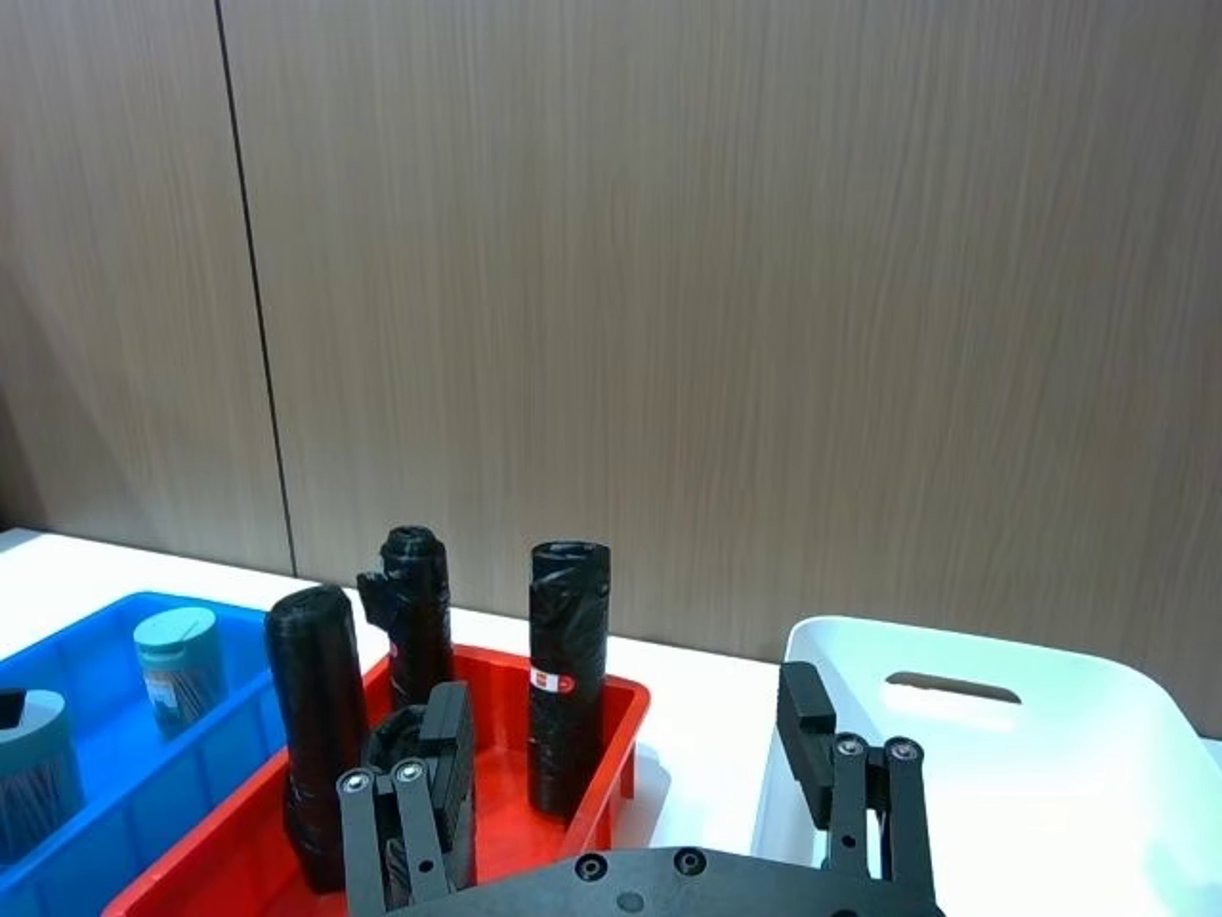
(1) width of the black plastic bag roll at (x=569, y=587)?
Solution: 4.2 centimetres
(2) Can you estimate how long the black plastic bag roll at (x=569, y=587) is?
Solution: 16.3 centimetres
